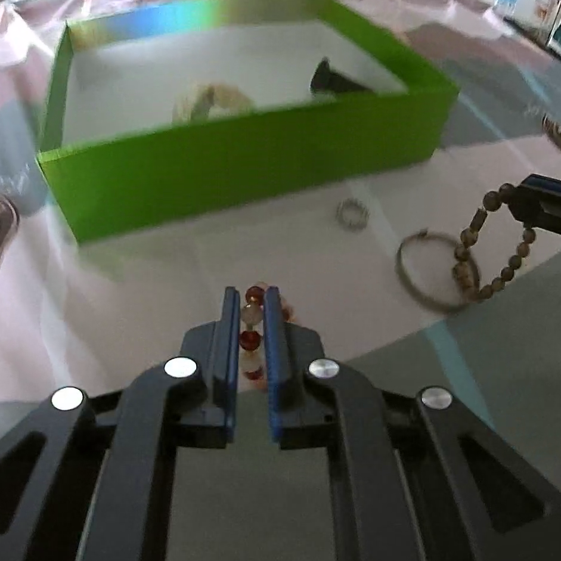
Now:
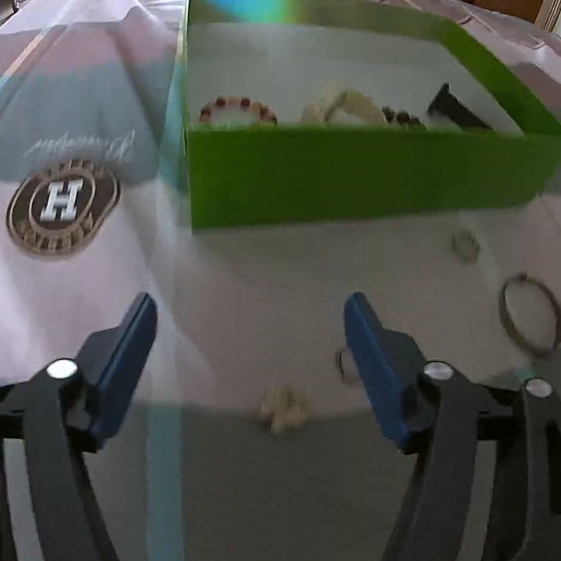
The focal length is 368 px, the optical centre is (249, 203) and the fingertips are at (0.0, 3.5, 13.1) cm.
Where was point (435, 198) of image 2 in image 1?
[317, 171]
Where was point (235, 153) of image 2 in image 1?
[100, 168]
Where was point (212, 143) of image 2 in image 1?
[72, 165]
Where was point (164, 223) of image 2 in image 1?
[55, 243]
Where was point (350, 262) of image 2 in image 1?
[231, 249]
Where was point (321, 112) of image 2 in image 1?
[186, 112]
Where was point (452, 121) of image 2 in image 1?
[332, 93]
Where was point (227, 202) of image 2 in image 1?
[104, 213]
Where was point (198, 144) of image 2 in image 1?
[57, 169]
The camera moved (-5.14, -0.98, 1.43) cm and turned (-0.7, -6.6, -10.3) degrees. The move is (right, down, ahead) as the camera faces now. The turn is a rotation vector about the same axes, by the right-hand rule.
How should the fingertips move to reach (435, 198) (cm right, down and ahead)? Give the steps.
Match in image 1: (317, 171)
Lens distortion: too large to triangulate
Depth by eye: about 21.7 cm
Right of the camera: about 12.0 cm
Down from the camera: about -0.4 cm
Offset = (right, down, depth) - fingertips = (12.0, -0.4, 21.7) - (0.0, 3.5, 13.1) = (12.0, -3.9, 8.6) cm
Between the fingers? no
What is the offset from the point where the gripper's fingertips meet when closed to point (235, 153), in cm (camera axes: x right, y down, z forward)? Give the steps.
Match in image 1: (100, 168)
Lens distortion: too large to triangulate
Depth by eye: about 16.5 cm
Right of the camera = (x - centre x) * depth / focal length = (235 - 249) * 16.5 / 368 = -0.6 cm
Down from the camera = (y - centre y) * depth / focal length = (153 - 203) * 16.5 / 368 = -2.2 cm
Offset = (right, down, depth) - fingertips = (-0.6, -2.2, 16.5) - (0.0, 3.5, 13.1) = (-0.6, -5.7, 3.4) cm
Between the fingers? no
